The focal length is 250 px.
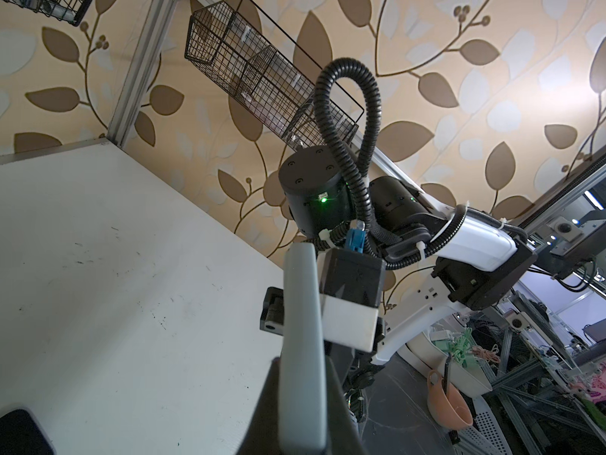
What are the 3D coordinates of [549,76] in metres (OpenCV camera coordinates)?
(0.550, -0.315, 0.566)

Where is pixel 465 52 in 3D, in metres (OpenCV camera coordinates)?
(0.362, -0.364, 0.565)

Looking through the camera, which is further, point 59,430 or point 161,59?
point 161,59

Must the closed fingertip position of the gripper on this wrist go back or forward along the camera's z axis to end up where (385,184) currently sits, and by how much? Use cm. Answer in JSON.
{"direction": "forward", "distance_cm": 19.6}

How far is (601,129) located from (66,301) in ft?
3.668

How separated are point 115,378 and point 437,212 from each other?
0.463 metres

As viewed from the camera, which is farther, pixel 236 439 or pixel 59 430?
pixel 236 439

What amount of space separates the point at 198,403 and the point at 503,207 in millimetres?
826

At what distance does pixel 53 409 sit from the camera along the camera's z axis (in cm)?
29.2

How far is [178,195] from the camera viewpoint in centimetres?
69.3

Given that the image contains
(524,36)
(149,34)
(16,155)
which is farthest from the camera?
(149,34)

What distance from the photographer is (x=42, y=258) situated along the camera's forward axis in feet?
1.275

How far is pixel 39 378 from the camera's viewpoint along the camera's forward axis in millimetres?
302

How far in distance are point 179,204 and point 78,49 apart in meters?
0.339

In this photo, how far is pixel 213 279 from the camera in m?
0.574

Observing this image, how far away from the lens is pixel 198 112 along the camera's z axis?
68.6 cm

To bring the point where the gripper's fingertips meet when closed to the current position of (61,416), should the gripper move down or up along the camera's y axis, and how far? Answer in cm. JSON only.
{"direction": "down", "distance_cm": 15.5}

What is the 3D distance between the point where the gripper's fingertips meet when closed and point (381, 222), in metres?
0.200

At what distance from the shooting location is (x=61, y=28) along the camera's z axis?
0.437 meters

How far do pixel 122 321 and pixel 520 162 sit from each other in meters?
0.918

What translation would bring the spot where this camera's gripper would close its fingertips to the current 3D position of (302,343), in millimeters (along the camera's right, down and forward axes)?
(1, -23, -29)

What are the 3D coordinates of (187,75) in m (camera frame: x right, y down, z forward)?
(-0.298, -0.366, 0.653)

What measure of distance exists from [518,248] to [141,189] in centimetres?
76.0

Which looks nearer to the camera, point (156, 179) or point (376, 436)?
point (376, 436)

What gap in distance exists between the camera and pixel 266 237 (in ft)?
2.668

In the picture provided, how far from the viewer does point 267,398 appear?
71 mm

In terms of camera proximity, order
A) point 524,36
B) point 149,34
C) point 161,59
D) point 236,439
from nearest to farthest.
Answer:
point 236,439 < point 524,36 < point 149,34 < point 161,59
